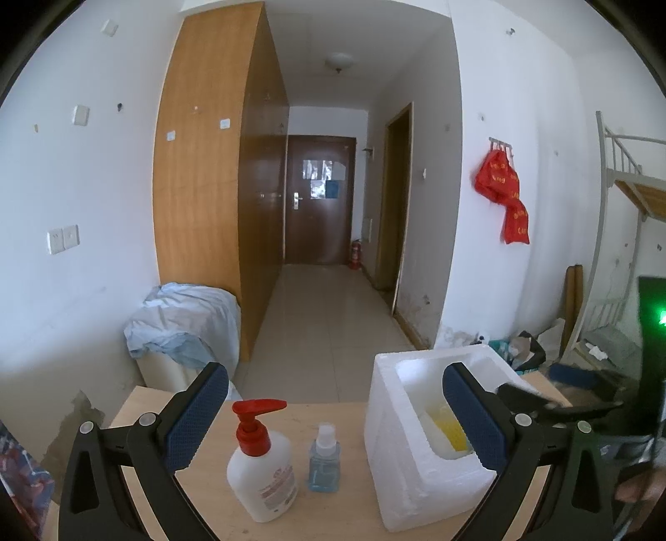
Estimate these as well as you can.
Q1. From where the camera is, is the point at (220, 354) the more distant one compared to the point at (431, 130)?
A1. nope

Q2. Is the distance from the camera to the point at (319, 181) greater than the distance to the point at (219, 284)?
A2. yep

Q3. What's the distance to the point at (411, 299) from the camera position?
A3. 2.04 m

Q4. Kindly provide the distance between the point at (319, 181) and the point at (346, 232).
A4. 0.90 m

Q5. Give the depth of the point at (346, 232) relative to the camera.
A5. 3.88 m

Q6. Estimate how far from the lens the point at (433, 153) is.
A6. 1.53 m

